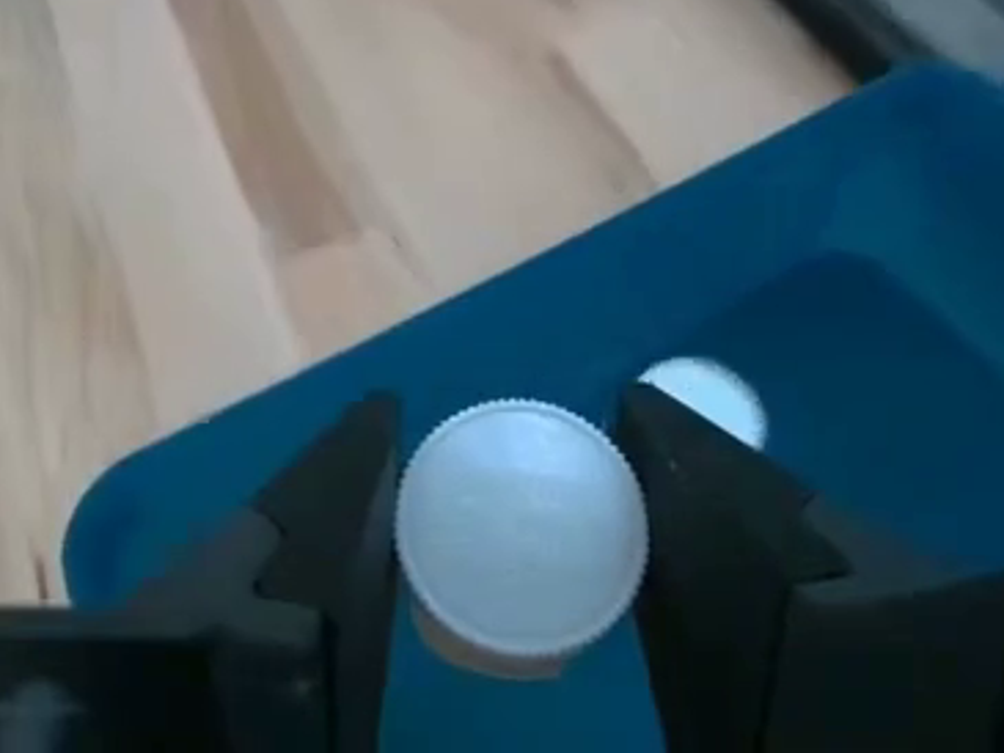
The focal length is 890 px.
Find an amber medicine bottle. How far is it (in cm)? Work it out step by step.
Position in the image: (521, 529)
Edge pixels: (521, 399), (521, 677)
Size in the image = 677 - 399 = 278 px
Actual size ≈ 2.7 cm
Distance from the camera = focal length * actual size / size in the image = 890 * 2.7 / 278 = 8.6 cm
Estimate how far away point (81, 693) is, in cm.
3.5
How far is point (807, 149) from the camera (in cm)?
25.9
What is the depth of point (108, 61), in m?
0.349
